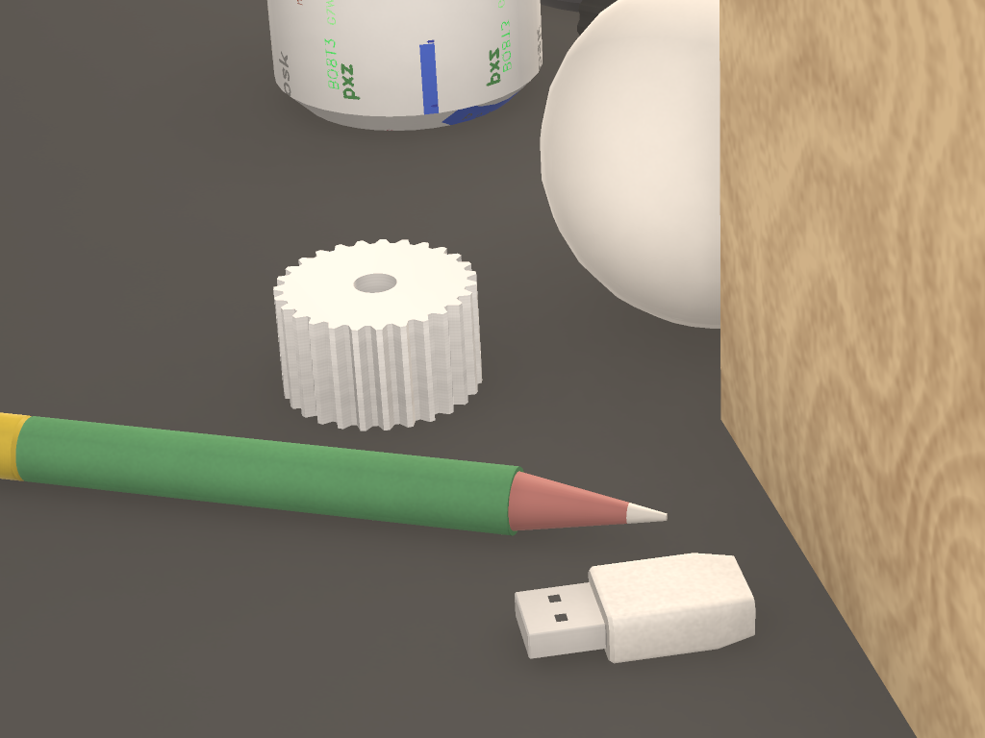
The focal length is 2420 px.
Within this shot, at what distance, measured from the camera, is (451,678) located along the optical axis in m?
0.364

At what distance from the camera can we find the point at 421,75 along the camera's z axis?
0.538 metres

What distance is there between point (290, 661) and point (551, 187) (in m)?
0.114

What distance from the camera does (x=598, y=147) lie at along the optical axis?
0.426 meters

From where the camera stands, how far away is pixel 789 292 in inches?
14.82

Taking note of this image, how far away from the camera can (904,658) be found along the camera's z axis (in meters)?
0.346

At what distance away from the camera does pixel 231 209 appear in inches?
20.35

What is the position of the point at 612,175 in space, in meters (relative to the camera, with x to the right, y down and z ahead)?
(0.021, -0.034, 0.425)

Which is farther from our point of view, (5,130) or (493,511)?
(5,130)

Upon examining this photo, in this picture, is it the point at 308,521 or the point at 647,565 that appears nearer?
the point at 647,565

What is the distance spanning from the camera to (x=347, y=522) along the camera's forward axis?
40.4cm

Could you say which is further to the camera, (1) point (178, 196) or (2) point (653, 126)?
(1) point (178, 196)

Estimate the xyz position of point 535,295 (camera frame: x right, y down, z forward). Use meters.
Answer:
(0.008, -0.014, 0.475)

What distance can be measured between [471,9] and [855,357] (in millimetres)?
210

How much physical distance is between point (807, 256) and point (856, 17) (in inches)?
1.89

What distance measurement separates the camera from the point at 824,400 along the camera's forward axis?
0.366 metres

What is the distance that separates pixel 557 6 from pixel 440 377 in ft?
0.679
